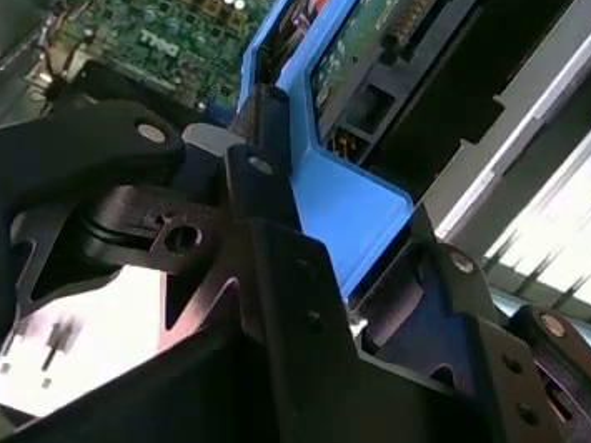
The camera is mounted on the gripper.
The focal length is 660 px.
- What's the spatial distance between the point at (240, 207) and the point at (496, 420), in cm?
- 4.8 cm
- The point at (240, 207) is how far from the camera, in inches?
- 4.1 in
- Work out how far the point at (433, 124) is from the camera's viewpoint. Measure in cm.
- 13.5 cm
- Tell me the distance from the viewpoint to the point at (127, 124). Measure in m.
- 0.107 m
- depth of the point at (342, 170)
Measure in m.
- 0.129 m
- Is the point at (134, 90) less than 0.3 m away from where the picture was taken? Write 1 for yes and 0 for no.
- 0
